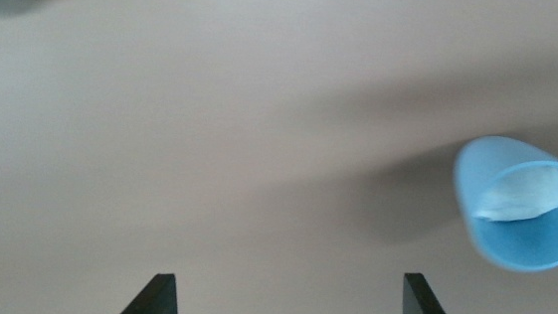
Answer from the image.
Question: Would the hand remain short of the blue cup at (538, 243) following a 26 centimetres forward move along its axis?
Answer: No

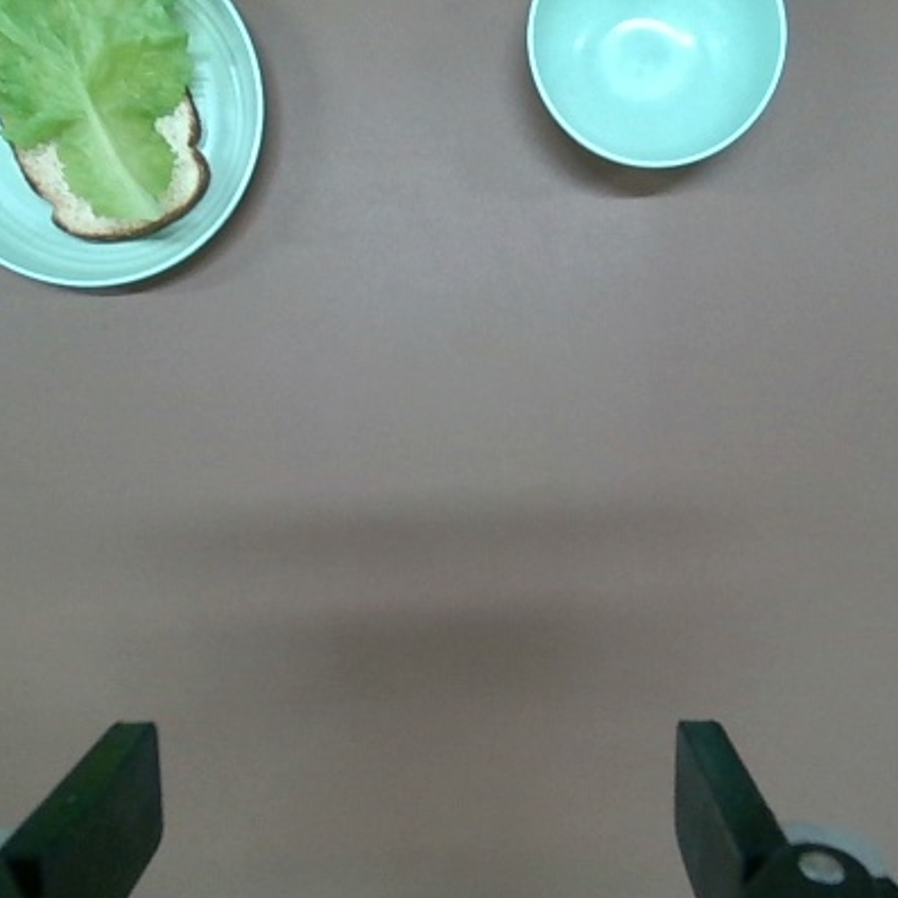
Question: Would the hand remain short of the green bowl at (657, 14) following a 20 centimetres forward move along its axis?
Answer: Yes

